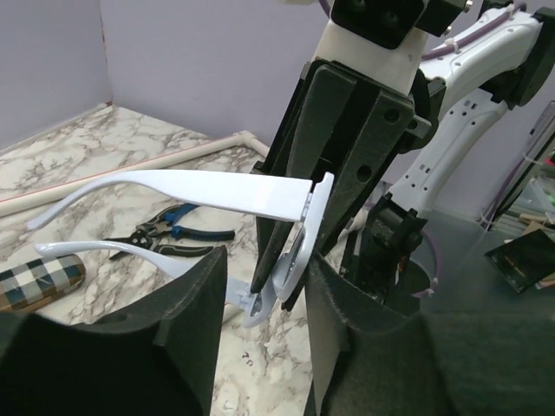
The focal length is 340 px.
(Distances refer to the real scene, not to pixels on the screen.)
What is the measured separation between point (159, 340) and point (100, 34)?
1008mm

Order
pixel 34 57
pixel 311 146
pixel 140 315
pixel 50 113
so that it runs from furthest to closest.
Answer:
1. pixel 50 113
2. pixel 34 57
3. pixel 311 146
4. pixel 140 315

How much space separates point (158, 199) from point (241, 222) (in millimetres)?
169

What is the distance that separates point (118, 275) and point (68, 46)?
0.597m

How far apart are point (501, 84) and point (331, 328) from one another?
48.2cm

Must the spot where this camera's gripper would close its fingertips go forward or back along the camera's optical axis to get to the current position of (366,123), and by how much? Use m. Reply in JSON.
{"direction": "forward", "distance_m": 0.029}

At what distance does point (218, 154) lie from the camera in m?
0.831

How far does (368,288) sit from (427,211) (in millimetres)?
164

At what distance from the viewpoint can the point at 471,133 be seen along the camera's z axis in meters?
0.464

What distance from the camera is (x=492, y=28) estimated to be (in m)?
0.367

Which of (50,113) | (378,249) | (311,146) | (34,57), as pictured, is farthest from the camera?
(50,113)

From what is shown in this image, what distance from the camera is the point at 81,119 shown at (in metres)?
0.839

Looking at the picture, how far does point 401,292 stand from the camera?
59.4 centimetres

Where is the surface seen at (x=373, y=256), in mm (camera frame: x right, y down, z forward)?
(163, 77, 595)

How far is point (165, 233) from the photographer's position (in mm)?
584

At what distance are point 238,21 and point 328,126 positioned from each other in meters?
0.695

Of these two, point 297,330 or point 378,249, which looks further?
point 378,249

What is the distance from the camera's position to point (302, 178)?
0.183 m

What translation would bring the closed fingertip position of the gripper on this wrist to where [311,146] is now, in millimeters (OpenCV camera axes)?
(23, -54, 32)

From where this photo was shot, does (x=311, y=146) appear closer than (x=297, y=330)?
Yes

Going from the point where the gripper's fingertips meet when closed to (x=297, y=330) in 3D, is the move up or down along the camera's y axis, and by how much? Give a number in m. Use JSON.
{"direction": "down", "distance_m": 0.155}

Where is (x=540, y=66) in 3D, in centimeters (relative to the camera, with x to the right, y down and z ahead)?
(30.9, -17.3, 39.9)

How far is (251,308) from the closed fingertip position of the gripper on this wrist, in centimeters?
4.7

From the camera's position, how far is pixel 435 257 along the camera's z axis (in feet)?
2.245

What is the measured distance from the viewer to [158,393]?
6.6cm

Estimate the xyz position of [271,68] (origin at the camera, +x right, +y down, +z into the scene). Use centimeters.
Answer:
(-2.0, -33.4, 78.8)

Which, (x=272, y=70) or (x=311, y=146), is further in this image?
(x=272, y=70)
